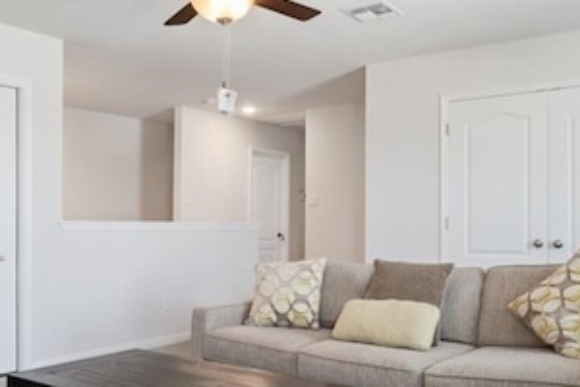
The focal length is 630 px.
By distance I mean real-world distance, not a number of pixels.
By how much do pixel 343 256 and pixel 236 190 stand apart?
169 cm

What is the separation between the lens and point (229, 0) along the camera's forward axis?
9.47 feet

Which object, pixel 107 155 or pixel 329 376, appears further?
pixel 107 155

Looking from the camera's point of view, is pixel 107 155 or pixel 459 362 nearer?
pixel 459 362

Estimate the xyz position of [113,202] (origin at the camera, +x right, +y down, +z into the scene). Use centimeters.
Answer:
(-221, 12, 795)

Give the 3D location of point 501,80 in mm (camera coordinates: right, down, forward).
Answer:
(1590, -841, 4684)

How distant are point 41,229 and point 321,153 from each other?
3.32 meters

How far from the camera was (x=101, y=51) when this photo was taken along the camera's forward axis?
5.05 metres

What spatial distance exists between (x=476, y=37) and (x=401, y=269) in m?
2.02

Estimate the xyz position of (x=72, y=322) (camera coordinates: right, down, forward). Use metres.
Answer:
(-1.63, 0.97, 4.74)

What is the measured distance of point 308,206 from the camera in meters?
7.10

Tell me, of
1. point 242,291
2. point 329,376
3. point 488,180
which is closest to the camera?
point 329,376

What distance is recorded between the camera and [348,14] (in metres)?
4.10

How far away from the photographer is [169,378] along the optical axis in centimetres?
235

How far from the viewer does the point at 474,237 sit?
15.6 feet

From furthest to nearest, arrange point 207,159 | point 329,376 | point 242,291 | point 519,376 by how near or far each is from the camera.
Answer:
point 207,159
point 242,291
point 329,376
point 519,376

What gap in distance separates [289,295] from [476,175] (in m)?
1.94

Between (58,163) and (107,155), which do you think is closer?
(58,163)

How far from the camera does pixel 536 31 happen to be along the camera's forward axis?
4408mm

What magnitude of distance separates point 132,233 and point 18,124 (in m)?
1.23

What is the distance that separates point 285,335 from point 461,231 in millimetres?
1995

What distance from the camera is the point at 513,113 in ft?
15.2

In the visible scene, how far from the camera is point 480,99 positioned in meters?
4.78
